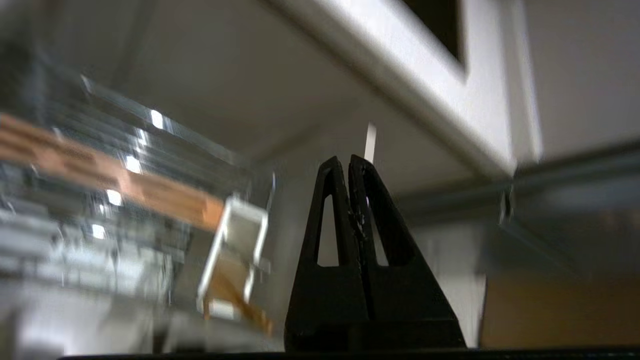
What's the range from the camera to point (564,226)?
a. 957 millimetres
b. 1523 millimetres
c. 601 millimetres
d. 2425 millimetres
c. 601 millimetres
